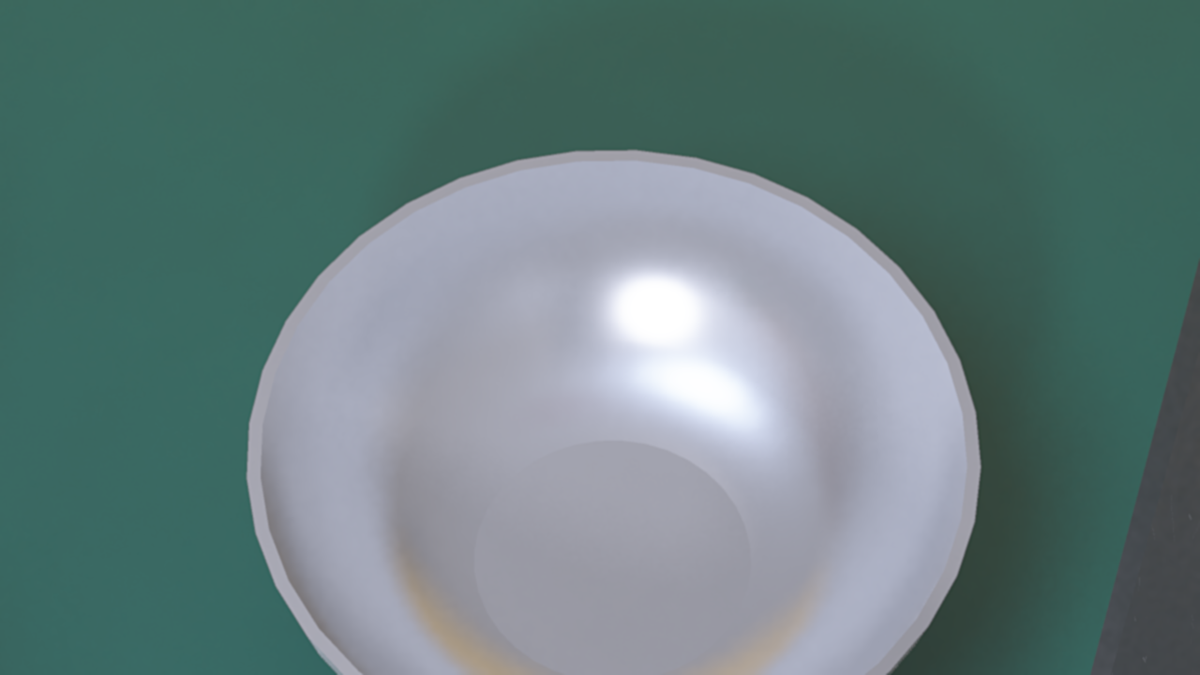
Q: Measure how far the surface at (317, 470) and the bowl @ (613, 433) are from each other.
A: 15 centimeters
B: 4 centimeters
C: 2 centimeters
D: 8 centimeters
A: D
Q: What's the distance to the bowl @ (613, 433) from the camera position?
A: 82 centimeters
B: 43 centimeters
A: A
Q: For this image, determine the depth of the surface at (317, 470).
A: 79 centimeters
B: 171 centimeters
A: A
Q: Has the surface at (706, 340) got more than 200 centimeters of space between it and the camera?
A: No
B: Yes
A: A
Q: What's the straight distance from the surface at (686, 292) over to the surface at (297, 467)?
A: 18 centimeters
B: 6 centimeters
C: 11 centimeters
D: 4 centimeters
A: C
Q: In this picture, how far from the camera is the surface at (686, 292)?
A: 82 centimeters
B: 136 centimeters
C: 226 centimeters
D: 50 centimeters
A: A
